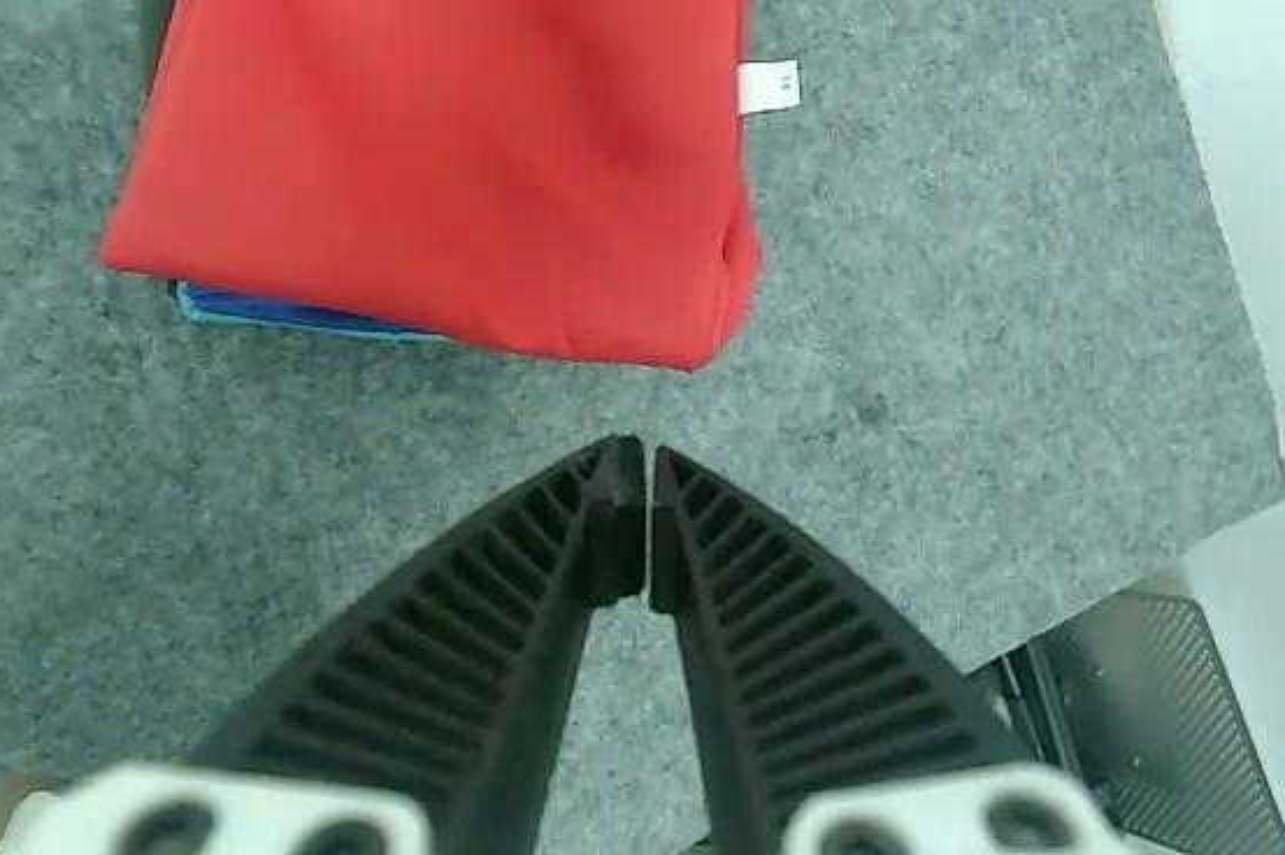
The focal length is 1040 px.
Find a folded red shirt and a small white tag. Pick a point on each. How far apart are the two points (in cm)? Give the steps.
Folded red shirt: pixel (461, 42), depth ≈ 25.5 cm
Small white tag: pixel (770, 91), depth ≈ 27.4 cm
Gap across the image ≈ 7.7 cm
Depth gap = 27.4 - 25.5 = 1.9 cm
Straight-line distance = √(gap across the image² + depth gap²) = √(7.7² + 1.9²) = 7.9 cm
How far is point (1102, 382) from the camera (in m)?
0.430
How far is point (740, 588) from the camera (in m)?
0.105
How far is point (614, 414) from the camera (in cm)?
33.4
